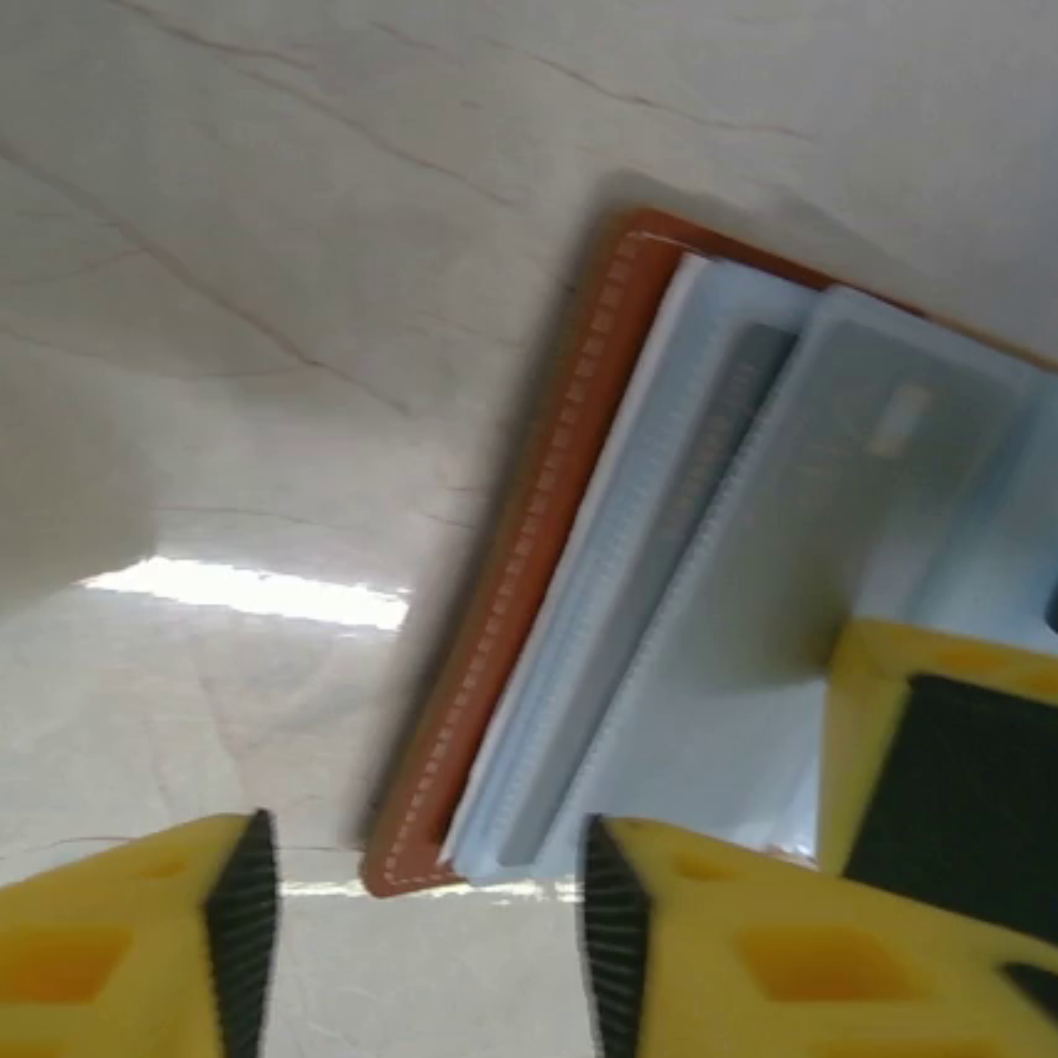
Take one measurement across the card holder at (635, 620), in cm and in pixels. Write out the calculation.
Physical size ~ 9.5 cm
Edges: (487, 881), (753, 270)
Size in the image = sqrt((753 - 487)**2 + (881 - 270)**2) = 666 px
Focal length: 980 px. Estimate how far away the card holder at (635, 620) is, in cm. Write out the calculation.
Depth = focal length * physical size / size in the image = 980 * 9.5 / 666 = 14.0 cm
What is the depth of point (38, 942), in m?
0.070
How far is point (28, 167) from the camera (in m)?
0.090
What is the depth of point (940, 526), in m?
0.156
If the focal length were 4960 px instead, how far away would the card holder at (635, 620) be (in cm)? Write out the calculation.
Depth = focal length * physical size / size in the image = 4960 * 9.5 / 666 = 70.8 cm
